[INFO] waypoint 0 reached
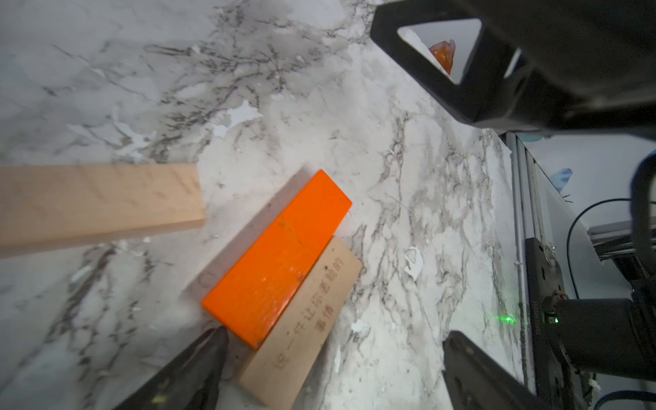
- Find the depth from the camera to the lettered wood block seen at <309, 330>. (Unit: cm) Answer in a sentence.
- From where the picture was taken, the lettered wood block seen at <309, 330> is about 10.9cm away.
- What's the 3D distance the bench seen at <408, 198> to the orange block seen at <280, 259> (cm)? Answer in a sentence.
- The orange block seen at <280, 259> lies at a distance from the bench seen at <408, 198> of about 13.4cm.
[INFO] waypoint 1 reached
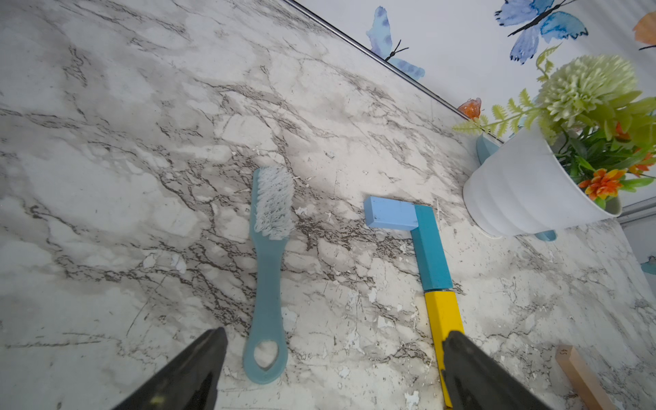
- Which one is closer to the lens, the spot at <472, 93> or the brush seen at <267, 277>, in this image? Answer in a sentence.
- Of the spot at <472, 93> and the brush seen at <267, 277>, the camera is closer to the brush seen at <267, 277>.
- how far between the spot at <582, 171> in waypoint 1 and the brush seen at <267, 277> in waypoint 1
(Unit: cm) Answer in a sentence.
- The spot at <582, 171> in waypoint 1 and the brush seen at <267, 277> in waypoint 1 are 32.1cm apart.
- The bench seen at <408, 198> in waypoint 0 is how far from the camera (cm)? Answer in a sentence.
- By my estimate, the bench seen at <408, 198> in waypoint 0 is 20.3cm from the camera.
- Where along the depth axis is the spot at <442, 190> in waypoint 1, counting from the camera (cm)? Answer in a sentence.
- The range from the camera to the spot at <442, 190> in waypoint 1 is 32.8cm.
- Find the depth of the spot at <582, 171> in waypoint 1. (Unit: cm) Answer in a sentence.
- Relative to the camera, the spot at <582, 171> in waypoint 1 sits at a depth of 23.2cm.
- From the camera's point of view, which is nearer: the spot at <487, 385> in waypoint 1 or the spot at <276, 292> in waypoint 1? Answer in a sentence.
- Measured from the camera, the closer of the spot at <487, 385> in waypoint 1 and the spot at <276, 292> in waypoint 1 is the spot at <487, 385> in waypoint 1.
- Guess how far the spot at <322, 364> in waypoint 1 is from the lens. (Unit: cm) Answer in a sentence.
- In camera coordinates, the spot at <322, 364> in waypoint 1 has a depth of 18.2cm.
